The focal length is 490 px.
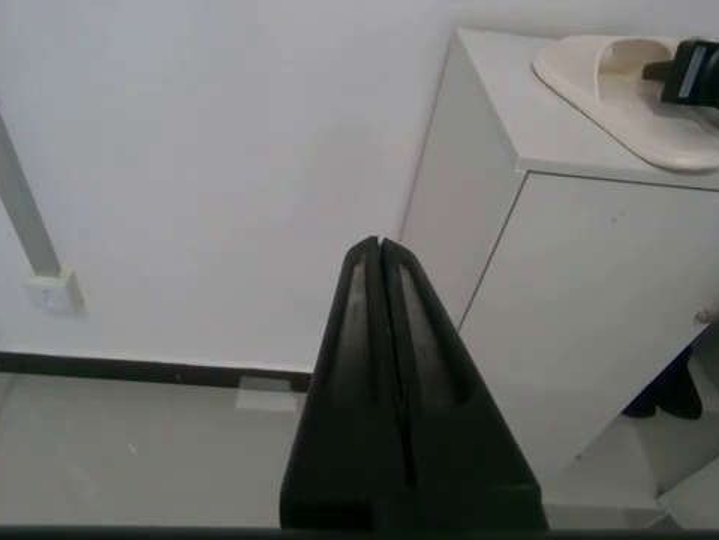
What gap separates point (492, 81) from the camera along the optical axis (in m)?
0.312

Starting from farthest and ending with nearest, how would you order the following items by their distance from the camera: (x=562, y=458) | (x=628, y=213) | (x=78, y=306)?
(x=78, y=306) → (x=562, y=458) → (x=628, y=213)

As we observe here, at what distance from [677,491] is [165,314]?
2.121 feet

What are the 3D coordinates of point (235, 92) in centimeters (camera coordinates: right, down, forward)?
(-10.8, -15.4, 42.5)

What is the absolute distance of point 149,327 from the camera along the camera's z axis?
0.637m

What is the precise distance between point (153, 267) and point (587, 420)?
47.6 centimetres

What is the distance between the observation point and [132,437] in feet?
2.162

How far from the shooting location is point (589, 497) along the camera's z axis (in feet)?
1.967

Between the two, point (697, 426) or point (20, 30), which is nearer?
point (20, 30)

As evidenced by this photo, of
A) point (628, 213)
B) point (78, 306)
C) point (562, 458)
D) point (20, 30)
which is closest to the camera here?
point (628, 213)

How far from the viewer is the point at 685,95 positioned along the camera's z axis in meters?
0.273

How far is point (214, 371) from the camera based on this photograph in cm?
69.5

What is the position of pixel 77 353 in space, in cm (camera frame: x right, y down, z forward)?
(-39.5, 11.6, 67.0)

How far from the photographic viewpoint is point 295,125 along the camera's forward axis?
0.446 metres

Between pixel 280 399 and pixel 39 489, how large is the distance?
1.070 feet

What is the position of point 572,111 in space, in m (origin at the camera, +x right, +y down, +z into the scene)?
(0.124, -0.092, 0.291)

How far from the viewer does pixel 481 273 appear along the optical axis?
0.289 m

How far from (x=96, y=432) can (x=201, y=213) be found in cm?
37.3

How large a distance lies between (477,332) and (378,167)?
0.215 meters

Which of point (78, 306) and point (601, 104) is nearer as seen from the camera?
point (601, 104)

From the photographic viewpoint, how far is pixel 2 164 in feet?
1.482

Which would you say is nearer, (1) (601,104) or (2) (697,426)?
(1) (601,104)

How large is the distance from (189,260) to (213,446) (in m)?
0.277
